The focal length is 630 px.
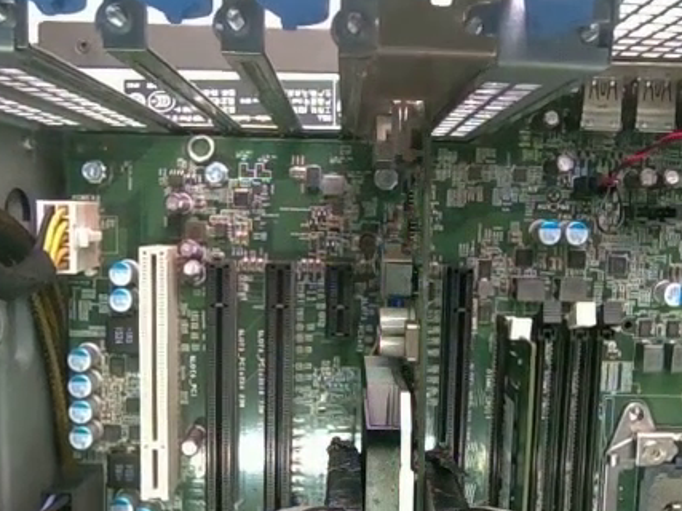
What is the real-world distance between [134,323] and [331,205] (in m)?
0.078

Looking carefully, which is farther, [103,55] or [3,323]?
[3,323]

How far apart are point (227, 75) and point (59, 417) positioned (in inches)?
5.88

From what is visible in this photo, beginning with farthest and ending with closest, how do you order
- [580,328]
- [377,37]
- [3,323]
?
[580,328]
[3,323]
[377,37]

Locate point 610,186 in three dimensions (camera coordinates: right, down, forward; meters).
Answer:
(0.086, -0.022, 0.199)

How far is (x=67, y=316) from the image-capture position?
0.220 metres

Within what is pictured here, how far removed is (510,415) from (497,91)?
13.0cm

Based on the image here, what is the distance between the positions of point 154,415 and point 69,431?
3.4cm

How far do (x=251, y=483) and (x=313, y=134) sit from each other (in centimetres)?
12.4

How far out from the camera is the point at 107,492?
0.727ft

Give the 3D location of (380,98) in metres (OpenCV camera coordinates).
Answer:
(0.010, -0.037, 0.151)

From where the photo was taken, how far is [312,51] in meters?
0.115

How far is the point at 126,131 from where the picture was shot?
21.3cm

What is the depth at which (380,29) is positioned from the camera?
0.110 metres

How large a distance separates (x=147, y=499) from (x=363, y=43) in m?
0.170

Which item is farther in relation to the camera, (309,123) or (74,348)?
(74,348)

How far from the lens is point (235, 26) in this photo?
10.8 centimetres

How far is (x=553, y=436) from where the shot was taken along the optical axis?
0.221 meters

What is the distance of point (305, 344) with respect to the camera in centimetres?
22.1

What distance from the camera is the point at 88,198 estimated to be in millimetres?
219

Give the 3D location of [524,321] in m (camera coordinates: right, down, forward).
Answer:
(0.060, 0.022, 0.202)

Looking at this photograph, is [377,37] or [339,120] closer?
[377,37]

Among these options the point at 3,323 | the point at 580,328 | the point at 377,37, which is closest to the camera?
the point at 377,37
